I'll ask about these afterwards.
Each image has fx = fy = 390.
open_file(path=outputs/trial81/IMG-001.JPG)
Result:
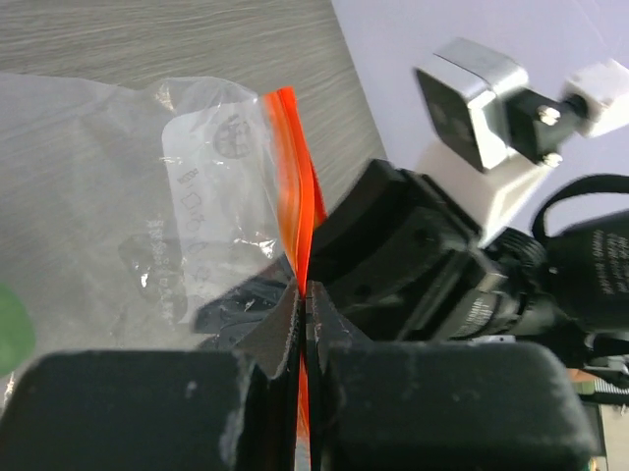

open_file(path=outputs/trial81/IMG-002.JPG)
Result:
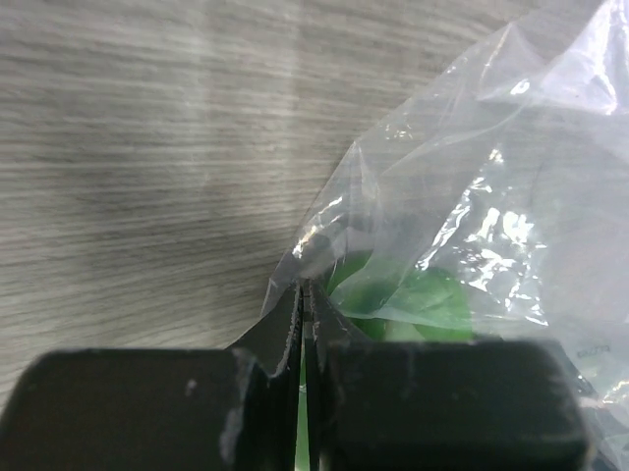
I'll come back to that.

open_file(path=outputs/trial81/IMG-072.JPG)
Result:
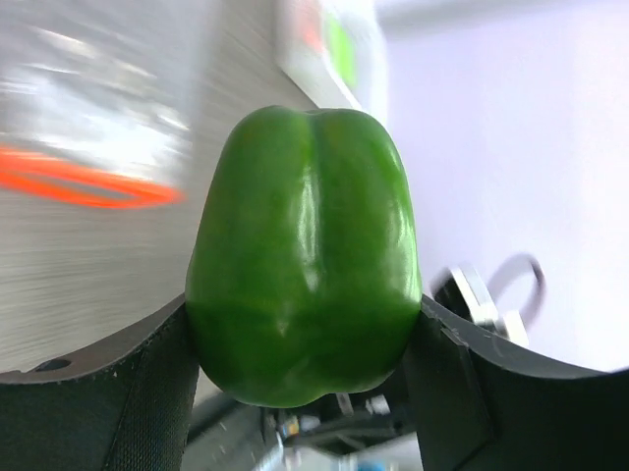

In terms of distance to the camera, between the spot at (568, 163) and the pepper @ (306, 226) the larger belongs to the spot at (568, 163).
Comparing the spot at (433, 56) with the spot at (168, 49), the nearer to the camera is the spot at (168, 49).
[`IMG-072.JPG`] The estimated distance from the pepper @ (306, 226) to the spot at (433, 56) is 89.4 centimeters.
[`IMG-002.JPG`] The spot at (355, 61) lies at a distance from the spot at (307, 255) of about 7.2 centimeters.
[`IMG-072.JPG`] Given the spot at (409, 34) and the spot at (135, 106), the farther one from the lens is the spot at (409, 34).
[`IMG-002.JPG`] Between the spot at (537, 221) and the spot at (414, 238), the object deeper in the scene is the spot at (537, 221).
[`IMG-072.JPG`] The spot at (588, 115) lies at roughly 73.8 centimeters from the camera.
